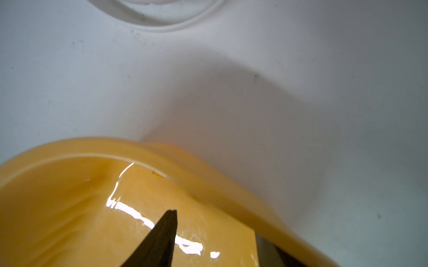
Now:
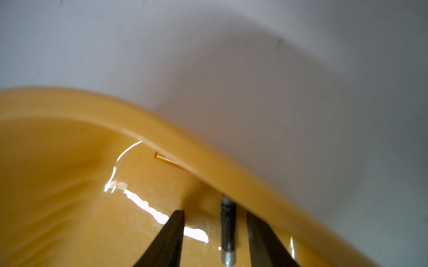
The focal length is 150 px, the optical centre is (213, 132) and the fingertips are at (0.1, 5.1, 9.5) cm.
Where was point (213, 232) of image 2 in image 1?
[204, 237]
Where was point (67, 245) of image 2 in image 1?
[72, 254]
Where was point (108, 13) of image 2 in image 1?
[113, 53]
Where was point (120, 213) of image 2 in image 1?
[121, 223]
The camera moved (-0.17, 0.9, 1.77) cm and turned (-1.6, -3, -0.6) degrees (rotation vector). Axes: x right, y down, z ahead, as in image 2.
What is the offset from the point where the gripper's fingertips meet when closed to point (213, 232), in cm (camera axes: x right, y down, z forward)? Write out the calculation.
Same point in image 1: (204, 237)
Lens distortion: small
Without the rotation = (204, 237) rotated by (1.6, 3, 0.6) degrees = (211, 231)
Disparity in x = 211 - 213 = -2 px, too small to triangulate
Depth ≈ 10.0 cm
Right of the camera ≈ 0.0 cm
Down from the camera ≈ 6.2 cm
From the fingertips = (right, down, depth) - fingertips = (0.0, 6.2, 10.0) - (0.1, 5.1, 9.5) = (-0.1, 1.1, 0.5) cm
Between the fingers? maybe
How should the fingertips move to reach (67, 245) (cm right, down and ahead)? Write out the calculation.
Same point in image 1: (72, 254)
Lens distortion: small
Without the rotation = (72, 254) rotated by (1.6, 3, 0.6) degrees = (88, 241)
Disparity in x = 88 - 67 = 21 px
Pixels from centre = 88 - 213 = -125 px
Depth = (focal length × move right - pixels from centre × move ahead) / disparity = (150 × (-0.17) - (-125) × 1.77) / 21 = (-25.5 - (-221.25)) / 21 = 195.75 / 21 = 9.3 cm
Right of the camera ≈ -9.1 cm
Down from the camera ≈ 6.6 cm
From the fingertips = (right, down, depth) - fingertips = (-9.1, 6.6, 9.3) - (0.1, 5.1, 9.5) = (-9.2, 1.5, -0.2) cm
Between the fingers? no
